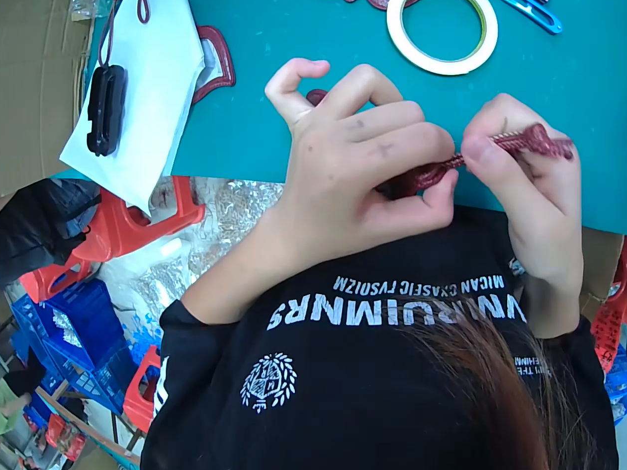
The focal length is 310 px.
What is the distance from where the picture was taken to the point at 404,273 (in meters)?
0.24

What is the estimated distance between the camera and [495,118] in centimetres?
11.6

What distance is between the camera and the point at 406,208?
0.15m

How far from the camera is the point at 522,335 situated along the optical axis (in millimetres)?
165

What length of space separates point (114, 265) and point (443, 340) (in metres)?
1.69

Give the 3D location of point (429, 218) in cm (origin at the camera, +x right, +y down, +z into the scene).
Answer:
(5.7, -0.8, 14.3)

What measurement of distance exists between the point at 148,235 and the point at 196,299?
78.0 cm

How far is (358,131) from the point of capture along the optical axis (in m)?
0.13

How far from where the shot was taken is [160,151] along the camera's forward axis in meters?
0.32

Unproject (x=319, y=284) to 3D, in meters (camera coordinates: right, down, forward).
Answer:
(0.004, 0.038, 0.232)

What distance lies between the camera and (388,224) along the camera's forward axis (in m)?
0.15

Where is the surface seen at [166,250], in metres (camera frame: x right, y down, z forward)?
(-0.671, 0.069, 1.273)

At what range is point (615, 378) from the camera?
0.82 m

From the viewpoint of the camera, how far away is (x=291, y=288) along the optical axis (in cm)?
24.4

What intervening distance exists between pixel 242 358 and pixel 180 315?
102 millimetres
